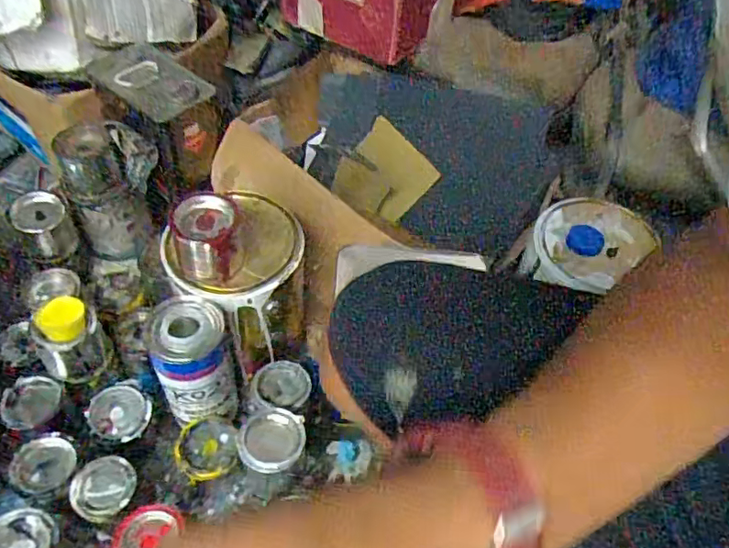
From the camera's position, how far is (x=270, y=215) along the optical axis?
70.2 centimetres

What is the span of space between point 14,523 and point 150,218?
1.394 ft

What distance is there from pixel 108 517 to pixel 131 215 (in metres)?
0.41

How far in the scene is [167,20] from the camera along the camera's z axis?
87.6 cm

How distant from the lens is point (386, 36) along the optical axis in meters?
0.90

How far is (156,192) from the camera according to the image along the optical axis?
2.653ft

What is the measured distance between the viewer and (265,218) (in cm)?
70.0

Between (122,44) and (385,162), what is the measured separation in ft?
1.36

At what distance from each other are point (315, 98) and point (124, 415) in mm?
595

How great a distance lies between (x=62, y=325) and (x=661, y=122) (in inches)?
36.74

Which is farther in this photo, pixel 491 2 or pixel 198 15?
pixel 491 2

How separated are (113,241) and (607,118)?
2.685 feet

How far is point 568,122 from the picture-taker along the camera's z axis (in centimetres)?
99.4

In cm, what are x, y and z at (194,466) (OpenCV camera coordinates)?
(-19.3, 21.9, 65.0)

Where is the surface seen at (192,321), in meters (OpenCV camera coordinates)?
(-0.186, 0.051, 0.617)

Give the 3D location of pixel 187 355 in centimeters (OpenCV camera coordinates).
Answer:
(-18.5, 8.5, 59.7)

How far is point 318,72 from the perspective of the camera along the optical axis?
0.95 m

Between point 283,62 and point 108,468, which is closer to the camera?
point 108,468

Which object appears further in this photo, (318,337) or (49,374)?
(318,337)

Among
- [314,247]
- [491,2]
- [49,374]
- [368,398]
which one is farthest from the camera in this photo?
[491,2]

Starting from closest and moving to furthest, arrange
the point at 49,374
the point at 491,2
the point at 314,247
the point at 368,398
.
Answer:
the point at 368,398 → the point at 49,374 → the point at 314,247 → the point at 491,2

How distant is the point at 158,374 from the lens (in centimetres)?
61.0

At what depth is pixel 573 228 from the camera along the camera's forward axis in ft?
2.29
